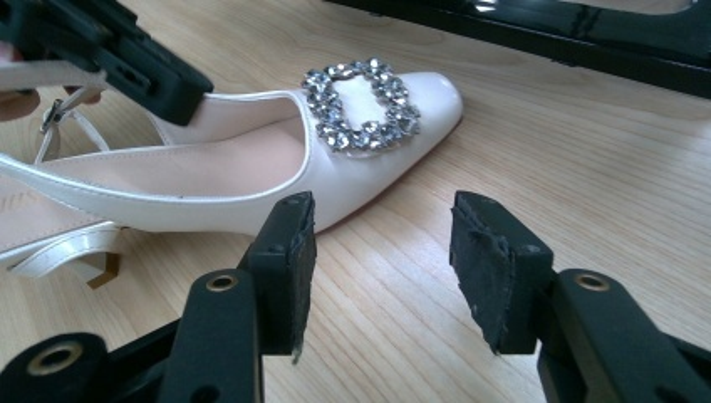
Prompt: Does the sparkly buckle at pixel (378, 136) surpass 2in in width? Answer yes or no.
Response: No.

